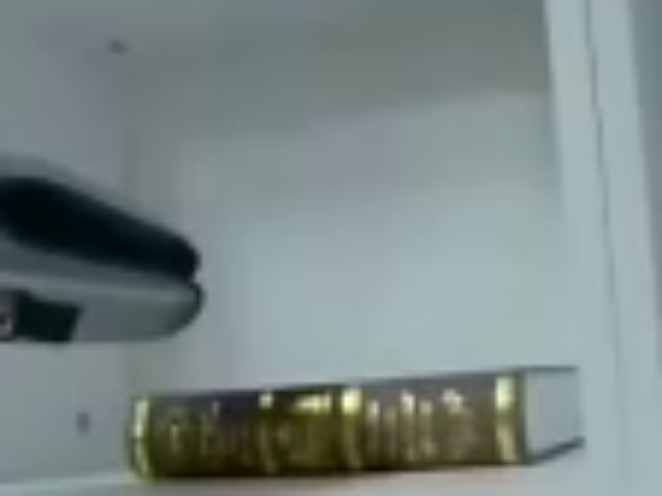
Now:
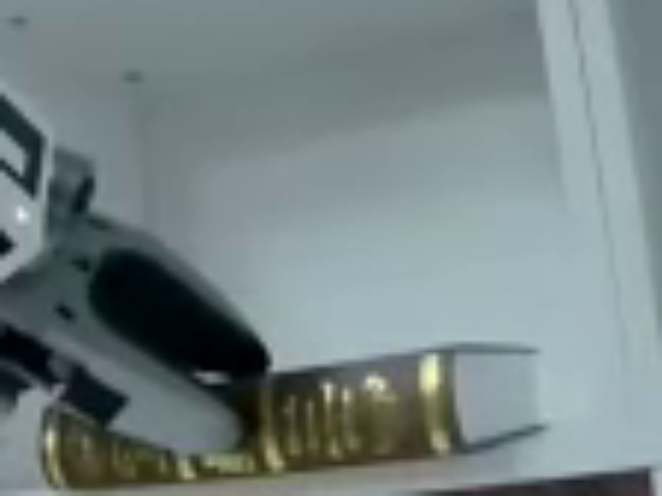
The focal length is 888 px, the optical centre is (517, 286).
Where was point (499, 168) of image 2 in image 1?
[498, 167]
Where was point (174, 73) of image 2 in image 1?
[162, 45]
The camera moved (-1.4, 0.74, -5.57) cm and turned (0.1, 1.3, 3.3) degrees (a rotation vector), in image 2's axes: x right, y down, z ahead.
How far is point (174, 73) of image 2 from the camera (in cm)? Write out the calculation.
In image 1: (162, 45)
Lens distortion: too large to triangulate
Depth ≈ 66.0 cm
